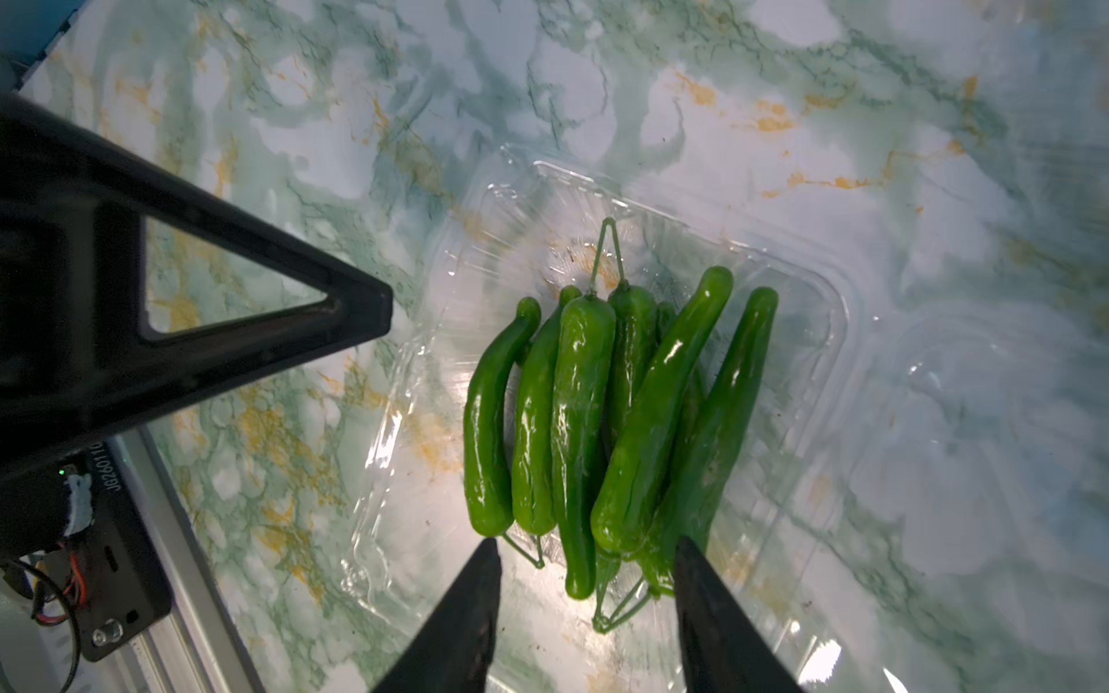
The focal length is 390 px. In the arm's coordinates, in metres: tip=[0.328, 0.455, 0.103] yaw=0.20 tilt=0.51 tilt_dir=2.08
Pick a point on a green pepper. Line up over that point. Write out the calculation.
Green pepper: at (487, 482)
Where the gripper would land: (596, 491)
Gap right in the image ≈ -0.049 m
Gap up in the image ≈ -0.004 m
Image right, in the arm's axes = (cos(yaw), sin(yaw)) = (cos(0.20), sin(0.20)) = (0.980, 0.199)
Image up, in the arm's axes = (-sin(yaw), cos(yaw)) = (-0.199, 0.980)
Move = gap right · image right + gap up · image up = -0.049 · (0.980, 0.199) + (-0.004) · (-0.199, 0.980) = (-0.047, -0.014) m
Goal = tip + move = (0.328, 0.455) + (-0.047, -0.014) = (0.281, 0.441) m
Length of the move = √((-0.047)² + (-0.014)²) = 0.049 m
Lined up to begin with (within 0.02 m)? 0.049 ≥ 0.02, so no
